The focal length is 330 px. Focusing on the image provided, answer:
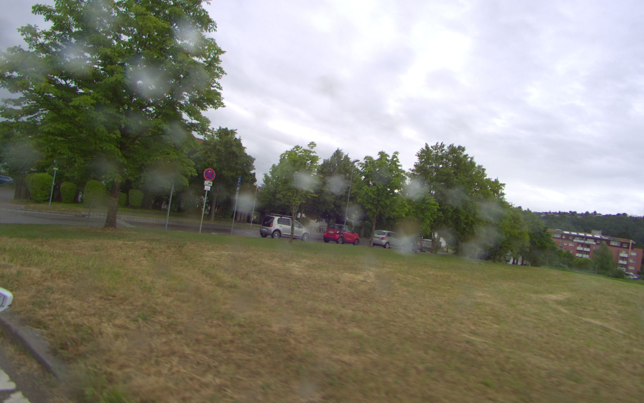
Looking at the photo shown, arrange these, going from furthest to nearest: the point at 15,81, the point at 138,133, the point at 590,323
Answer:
the point at 138,133, the point at 15,81, the point at 590,323

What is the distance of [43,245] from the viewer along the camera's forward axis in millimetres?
7678

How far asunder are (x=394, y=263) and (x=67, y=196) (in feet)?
82.4

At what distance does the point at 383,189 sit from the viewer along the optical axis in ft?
76.4

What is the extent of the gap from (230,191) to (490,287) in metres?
22.9

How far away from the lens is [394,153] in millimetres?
24460

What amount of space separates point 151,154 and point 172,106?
1.85 meters

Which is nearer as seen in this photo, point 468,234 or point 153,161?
point 153,161

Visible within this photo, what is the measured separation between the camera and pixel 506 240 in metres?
37.7

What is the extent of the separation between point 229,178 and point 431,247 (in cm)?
2218

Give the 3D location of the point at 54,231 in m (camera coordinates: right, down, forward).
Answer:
(-8.85, 0.65, 10.87)

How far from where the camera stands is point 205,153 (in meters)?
24.7

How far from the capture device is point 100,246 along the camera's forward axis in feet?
27.5

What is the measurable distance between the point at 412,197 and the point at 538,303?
2144cm

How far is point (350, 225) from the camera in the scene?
4984cm

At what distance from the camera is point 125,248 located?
854 cm

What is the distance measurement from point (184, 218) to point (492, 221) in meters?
28.4

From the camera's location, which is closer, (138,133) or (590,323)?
(590,323)

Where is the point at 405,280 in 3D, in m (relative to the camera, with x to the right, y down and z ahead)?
(2.52, 2.07, 10.23)

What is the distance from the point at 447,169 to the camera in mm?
29515

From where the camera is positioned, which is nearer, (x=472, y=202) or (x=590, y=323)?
(x=590, y=323)

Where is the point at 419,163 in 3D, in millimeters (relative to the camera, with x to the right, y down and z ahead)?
(9375, -4464, 32273)

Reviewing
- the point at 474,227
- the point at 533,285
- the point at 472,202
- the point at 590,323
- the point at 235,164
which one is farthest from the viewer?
the point at 472,202
